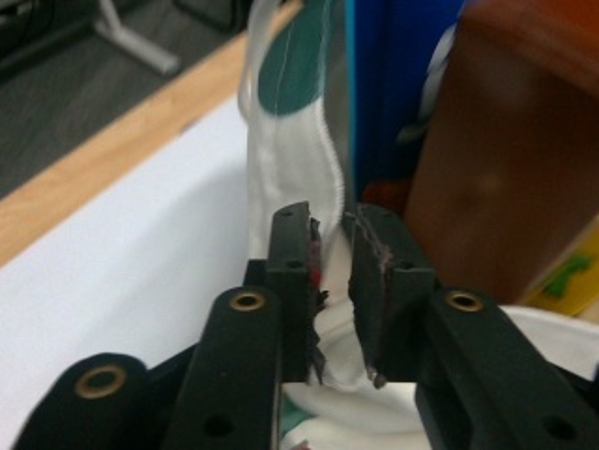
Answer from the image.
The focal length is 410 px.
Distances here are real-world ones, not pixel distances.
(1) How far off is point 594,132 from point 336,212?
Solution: About 6.2 centimeters.
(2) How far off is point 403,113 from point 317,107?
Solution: About 4.4 centimeters.
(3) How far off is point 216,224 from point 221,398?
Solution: About 24.1 centimeters.
